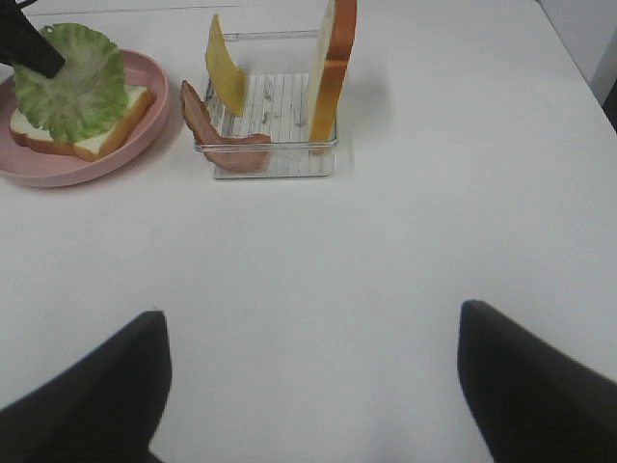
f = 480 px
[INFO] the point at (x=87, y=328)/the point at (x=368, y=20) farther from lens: the point at (x=368, y=20)
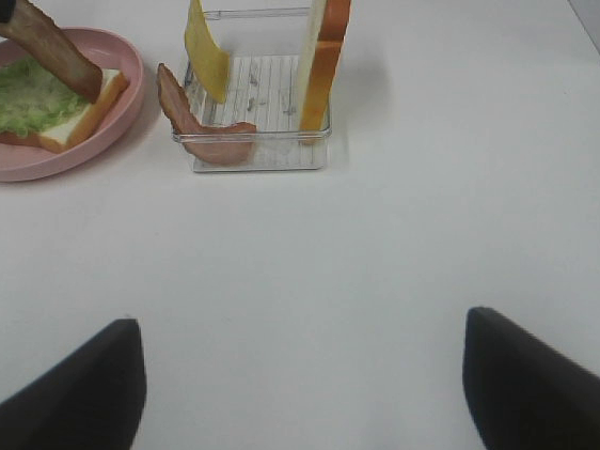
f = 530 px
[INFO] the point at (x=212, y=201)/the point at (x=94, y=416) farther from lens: the point at (x=212, y=201)
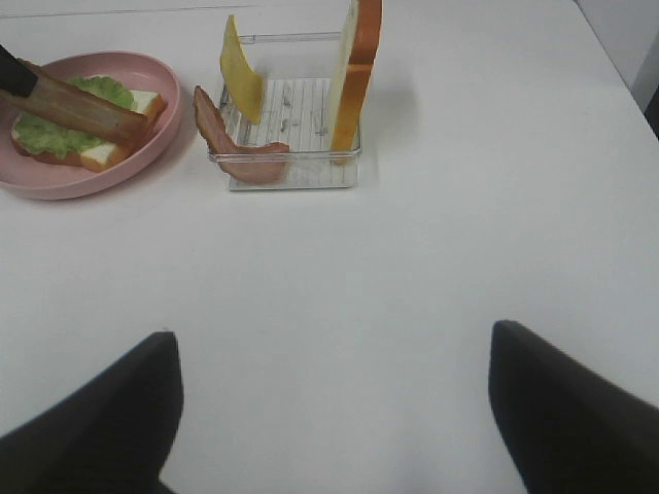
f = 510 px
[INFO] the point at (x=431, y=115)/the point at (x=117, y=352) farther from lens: the point at (x=431, y=115)
